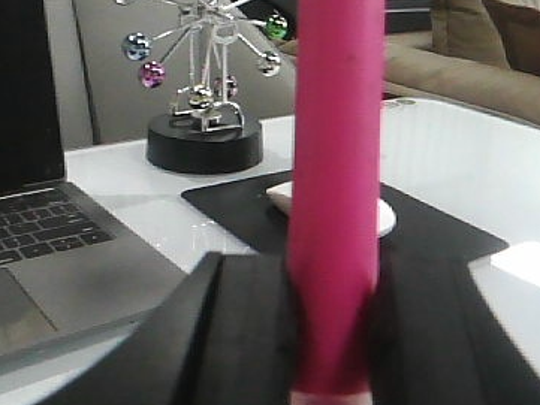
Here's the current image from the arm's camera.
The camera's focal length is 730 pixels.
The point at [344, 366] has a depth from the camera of 11.2 cm.
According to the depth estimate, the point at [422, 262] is 11.1 cm from the camera.
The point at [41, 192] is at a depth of 56.2 cm.
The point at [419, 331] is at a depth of 9.4 cm.
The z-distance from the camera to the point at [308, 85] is 11.0 cm.
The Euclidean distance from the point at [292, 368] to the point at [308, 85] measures 4.2 cm.
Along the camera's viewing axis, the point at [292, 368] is 9.5 cm out.
